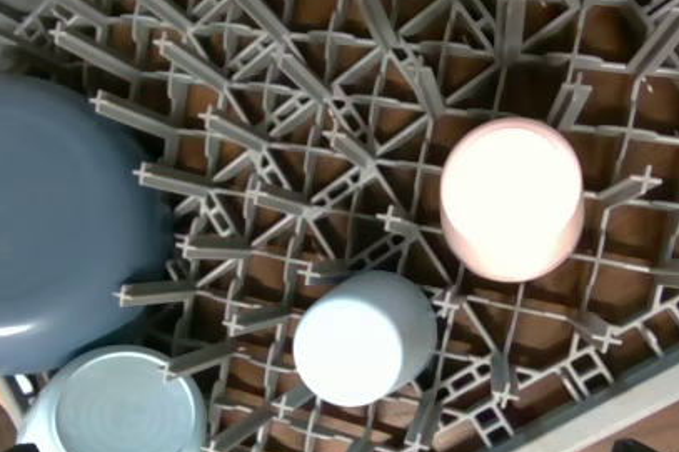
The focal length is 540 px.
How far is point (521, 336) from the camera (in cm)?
34.4
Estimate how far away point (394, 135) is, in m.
0.356
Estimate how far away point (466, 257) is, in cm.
28.0
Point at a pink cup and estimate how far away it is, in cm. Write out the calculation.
Location: (513, 207)
Opposite edges: (441, 200), (583, 200)
Span in the image = 583 - 441 = 142 px
Actual span ≈ 5.8 cm
Depth = focal length * actual span / span in the image = 540 * 5.8 / 142 = 22.1 cm
